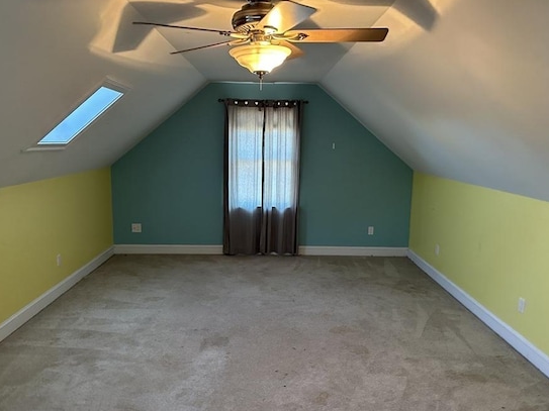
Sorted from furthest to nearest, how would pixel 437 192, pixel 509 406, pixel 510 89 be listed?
pixel 437 192 > pixel 509 406 > pixel 510 89

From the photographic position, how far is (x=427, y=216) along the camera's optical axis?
5095 millimetres

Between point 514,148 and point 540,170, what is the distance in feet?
0.64

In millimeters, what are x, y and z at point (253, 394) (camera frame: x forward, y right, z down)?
(2554, -126, 1120)

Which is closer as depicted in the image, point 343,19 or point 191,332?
point 343,19

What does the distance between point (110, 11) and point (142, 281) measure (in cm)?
297

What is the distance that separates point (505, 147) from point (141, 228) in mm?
4316

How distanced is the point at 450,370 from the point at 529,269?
36.7 inches

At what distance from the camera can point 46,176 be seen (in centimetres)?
374

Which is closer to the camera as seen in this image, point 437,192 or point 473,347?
point 473,347

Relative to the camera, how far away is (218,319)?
362cm

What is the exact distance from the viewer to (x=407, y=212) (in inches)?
222

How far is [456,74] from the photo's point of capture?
93.8 inches

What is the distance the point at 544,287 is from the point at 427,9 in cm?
200

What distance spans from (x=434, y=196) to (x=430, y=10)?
3118mm

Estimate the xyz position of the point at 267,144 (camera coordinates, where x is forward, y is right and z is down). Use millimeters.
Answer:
(5381, -88, -743)

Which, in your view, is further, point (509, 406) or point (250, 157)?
point (250, 157)

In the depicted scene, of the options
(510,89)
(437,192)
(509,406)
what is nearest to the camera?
(510,89)

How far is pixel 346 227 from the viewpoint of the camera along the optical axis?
568 centimetres

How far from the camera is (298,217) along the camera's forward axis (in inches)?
220

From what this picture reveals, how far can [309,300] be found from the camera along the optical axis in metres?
4.11

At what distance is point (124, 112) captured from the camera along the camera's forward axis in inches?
153

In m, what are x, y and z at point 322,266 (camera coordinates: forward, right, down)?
(5.22, 0.57, 0.73)
